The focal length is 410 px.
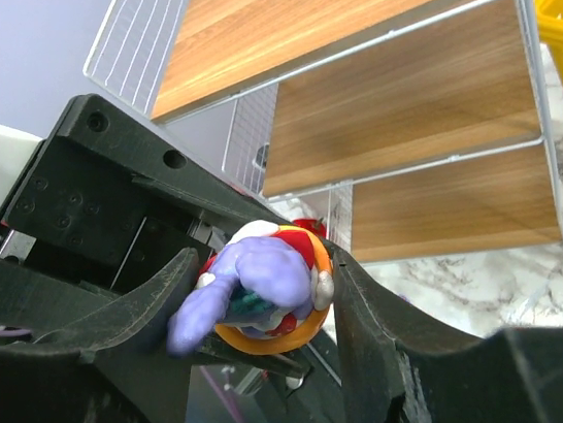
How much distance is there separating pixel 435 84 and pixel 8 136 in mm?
370

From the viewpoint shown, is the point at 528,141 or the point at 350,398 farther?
the point at 528,141

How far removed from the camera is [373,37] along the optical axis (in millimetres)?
253

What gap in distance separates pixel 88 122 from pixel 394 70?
0.37 m

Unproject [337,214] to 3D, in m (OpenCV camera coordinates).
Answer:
(0.100, 0.004, 0.719)

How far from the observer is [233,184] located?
454mm

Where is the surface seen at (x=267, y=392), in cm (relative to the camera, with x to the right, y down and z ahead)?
(-2.3, 29.4, 65.9)

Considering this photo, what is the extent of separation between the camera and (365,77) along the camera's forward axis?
1.521 ft

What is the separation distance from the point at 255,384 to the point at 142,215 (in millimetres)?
570

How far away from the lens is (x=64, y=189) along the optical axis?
162 mm

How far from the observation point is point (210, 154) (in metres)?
0.79

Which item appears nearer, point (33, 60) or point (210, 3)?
point (210, 3)

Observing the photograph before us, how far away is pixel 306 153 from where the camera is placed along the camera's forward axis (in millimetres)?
470

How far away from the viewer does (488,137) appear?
0.35 meters

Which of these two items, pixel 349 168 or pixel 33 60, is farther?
pixel 33 60

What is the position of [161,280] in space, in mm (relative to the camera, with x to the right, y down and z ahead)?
(-33, 19, 111)

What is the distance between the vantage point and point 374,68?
0.46 meters

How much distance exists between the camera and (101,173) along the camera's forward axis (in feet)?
0.56

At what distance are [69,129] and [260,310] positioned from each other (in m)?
0.10

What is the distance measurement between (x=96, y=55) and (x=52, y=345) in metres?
0.33

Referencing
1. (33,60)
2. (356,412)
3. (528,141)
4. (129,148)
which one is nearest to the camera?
(356,412)

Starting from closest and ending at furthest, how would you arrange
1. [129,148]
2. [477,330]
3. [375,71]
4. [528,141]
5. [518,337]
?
[518,337] → [129,148] → [528,141] → [375,71] → [477,330]

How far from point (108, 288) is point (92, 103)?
3.13 inches
